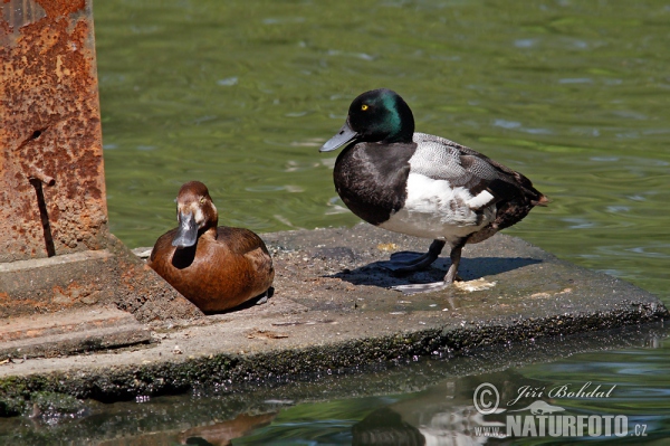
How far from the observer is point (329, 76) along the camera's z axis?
2405 cm

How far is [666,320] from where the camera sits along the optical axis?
11.6m

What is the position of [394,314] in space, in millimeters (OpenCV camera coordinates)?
(304, 467, 10937)

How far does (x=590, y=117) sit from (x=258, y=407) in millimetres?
12042

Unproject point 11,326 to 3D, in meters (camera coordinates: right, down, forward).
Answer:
(-1.46, 0.47, 9.70)

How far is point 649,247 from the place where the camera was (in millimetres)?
14398

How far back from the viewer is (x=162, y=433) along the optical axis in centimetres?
898

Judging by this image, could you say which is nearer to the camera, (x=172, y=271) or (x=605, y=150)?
(x=172, y=271)

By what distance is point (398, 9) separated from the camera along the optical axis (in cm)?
2856

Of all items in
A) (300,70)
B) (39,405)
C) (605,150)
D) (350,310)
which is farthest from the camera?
(300,70)

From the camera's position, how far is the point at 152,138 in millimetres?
20297

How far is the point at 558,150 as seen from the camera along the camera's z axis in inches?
760

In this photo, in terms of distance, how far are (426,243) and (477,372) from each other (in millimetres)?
3520

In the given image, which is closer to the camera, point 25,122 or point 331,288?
point 25,122

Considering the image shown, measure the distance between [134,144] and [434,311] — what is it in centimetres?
921

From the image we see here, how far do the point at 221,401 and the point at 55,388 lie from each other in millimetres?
791

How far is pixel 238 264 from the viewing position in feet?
35.4

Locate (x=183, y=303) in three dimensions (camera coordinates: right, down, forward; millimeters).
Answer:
(-751, 399, 10648)

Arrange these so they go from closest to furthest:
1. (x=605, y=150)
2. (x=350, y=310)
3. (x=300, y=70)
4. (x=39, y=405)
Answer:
(x=39, y=405) < (x=350, y=310) < (x=605, y=150) < (x=300, y=70)

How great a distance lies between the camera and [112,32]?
27312mm

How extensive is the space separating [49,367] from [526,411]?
209 cm

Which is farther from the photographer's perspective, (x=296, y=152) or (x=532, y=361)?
(x=296, y=152)

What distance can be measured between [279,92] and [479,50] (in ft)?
10.9
